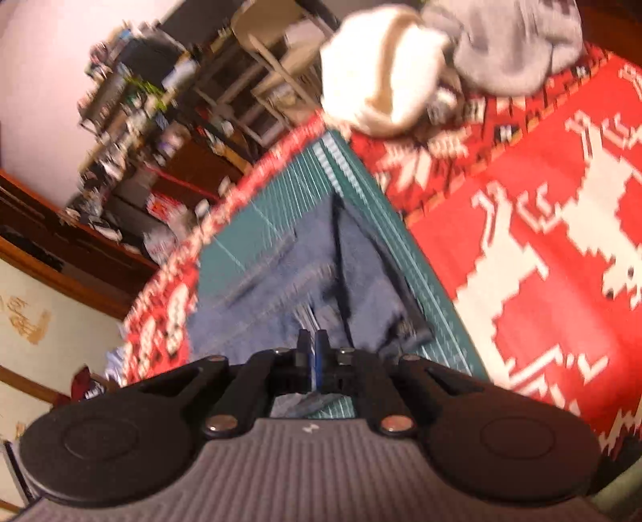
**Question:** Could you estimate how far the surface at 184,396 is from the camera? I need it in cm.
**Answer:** 6.3 centimetres

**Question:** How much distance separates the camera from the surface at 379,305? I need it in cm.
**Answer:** 18.2 centimetres

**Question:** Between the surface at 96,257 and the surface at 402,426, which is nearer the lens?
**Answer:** the surface at 402,426

